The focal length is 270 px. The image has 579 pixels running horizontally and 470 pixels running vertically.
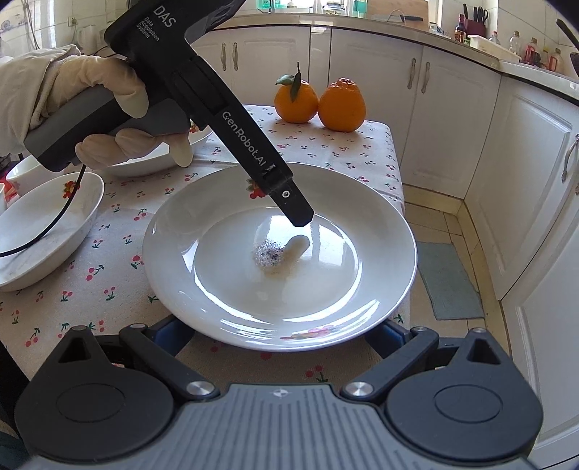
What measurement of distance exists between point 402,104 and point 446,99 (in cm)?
20.0

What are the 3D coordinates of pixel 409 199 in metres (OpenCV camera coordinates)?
(0.645, -0.244, 1.221)

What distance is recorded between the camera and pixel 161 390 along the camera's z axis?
0.171ft

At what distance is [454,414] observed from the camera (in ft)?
0.132

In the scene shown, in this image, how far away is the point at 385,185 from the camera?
0.288 meters

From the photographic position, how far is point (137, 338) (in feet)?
0.250

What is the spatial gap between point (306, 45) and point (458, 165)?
86.8 centimetres

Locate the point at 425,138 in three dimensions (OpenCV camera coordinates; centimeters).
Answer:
(64.5, -48.7, 100.1)

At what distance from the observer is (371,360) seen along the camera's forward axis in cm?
13.7

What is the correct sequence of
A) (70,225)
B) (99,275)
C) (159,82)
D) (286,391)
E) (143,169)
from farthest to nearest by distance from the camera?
(143,169) > (70,225) > (99,275) > (159,82) > (286,391)

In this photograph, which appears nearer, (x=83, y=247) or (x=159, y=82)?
(x=159, y=82)

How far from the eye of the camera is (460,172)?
3.393ft

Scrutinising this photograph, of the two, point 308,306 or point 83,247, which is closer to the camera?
point 308,306

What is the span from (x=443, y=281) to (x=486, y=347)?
3.213 feet

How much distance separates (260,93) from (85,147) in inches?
45.92

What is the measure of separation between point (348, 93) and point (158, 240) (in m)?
0.367

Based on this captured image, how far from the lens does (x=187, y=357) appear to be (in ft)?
0.449

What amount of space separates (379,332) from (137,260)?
178 mm

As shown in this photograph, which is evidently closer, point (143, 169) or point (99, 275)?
point (99, 275)

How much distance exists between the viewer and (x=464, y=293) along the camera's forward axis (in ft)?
2.721

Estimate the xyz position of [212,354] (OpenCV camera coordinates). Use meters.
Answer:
(-0.038, 0.059, 0.139)

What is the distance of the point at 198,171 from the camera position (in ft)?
0.973

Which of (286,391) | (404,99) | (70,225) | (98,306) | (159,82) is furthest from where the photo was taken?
(404,99)
